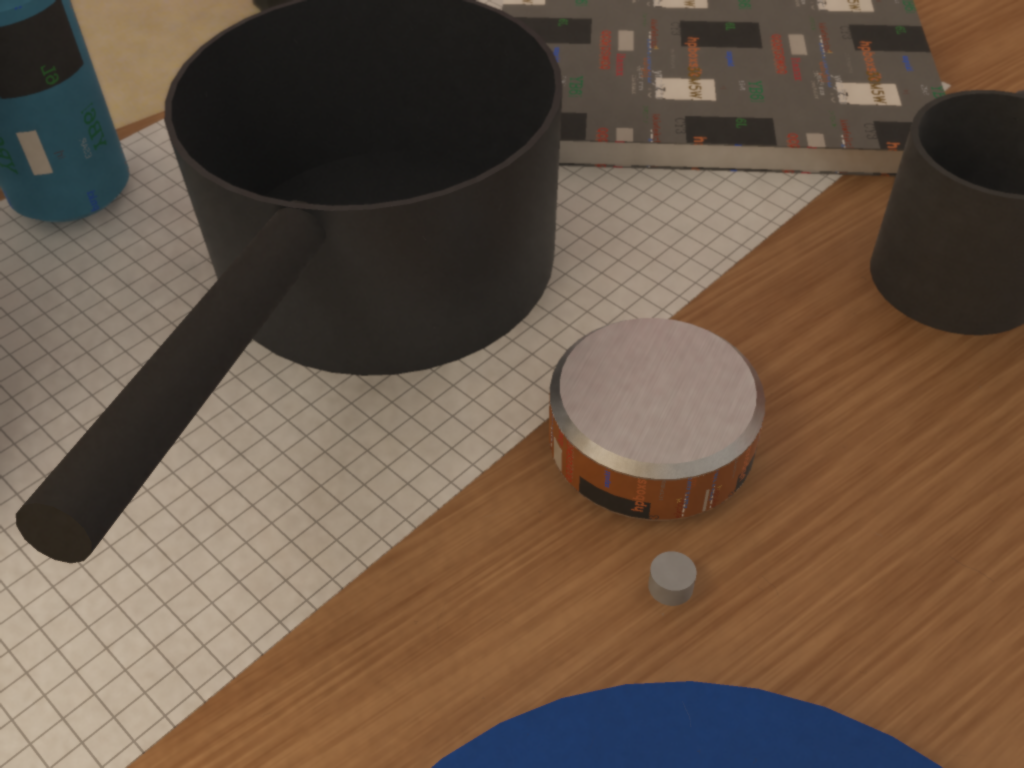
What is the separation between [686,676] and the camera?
37.7 centimetres

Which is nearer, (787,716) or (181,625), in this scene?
(787,716)

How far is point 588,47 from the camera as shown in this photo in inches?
24.52

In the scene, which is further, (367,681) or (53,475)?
(367,681)

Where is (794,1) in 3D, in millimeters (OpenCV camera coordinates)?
(173, -234, 654)

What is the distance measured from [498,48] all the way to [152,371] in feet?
0.873

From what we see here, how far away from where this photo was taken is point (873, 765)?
0.337 metres

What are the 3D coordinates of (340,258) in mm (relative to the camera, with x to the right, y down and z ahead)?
(-68, -49, 422)

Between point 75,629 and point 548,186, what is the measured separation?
10.18 inches

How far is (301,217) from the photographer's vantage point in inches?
15.82

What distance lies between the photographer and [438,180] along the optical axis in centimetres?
56.2

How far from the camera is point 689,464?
396 mm

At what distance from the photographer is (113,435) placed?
0.299 metres

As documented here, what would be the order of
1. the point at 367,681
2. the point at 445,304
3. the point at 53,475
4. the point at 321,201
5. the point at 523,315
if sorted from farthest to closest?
1. the point at 321,201
2. the point at 523,315
3. the point at 445,304
4. the point at 367,681
5. the point at 53,475

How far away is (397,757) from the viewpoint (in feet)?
1.180

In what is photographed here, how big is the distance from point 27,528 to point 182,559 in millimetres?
132

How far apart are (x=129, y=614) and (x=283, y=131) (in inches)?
10.34

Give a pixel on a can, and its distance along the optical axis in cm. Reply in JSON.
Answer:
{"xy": [655, 418], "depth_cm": 41.0}

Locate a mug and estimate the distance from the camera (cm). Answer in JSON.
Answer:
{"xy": [955, 223], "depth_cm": 44.9}
